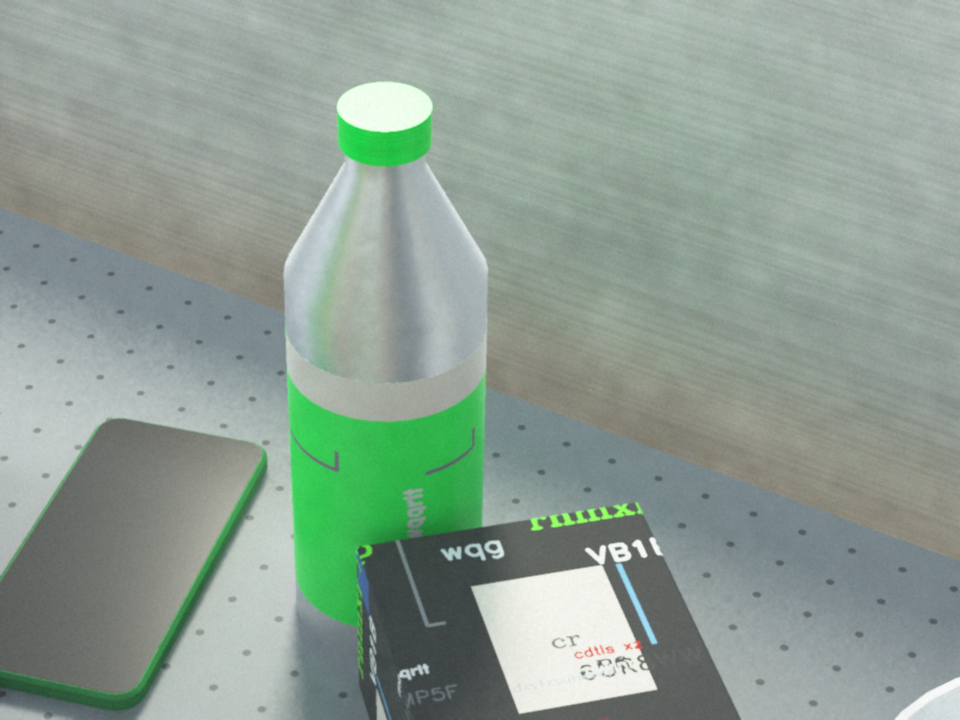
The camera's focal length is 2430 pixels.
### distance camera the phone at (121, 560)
898mm.

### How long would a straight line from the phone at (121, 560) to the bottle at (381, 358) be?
166mm.

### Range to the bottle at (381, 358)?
789mm.

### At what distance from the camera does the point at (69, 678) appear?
849mm.

